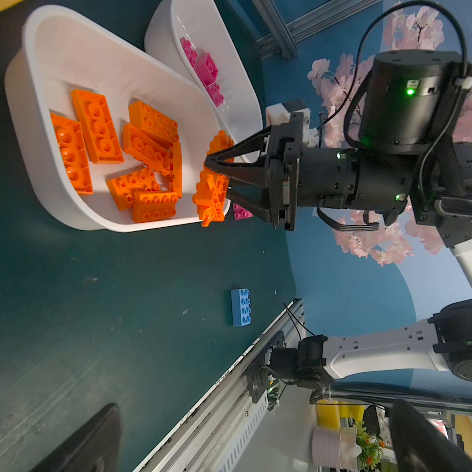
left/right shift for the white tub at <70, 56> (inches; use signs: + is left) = 6.4
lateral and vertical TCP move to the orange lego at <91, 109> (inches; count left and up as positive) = 6.4, 3.8
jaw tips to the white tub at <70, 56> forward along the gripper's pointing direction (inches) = 8.9
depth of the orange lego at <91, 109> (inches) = 10.4
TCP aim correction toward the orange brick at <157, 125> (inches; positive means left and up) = 4.7, 3.2
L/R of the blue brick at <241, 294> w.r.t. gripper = left
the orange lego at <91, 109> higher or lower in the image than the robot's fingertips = higher
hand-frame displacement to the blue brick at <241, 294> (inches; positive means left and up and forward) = 0.9, -7.2, 13.6
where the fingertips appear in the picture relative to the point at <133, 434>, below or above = above
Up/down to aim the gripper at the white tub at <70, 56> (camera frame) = up
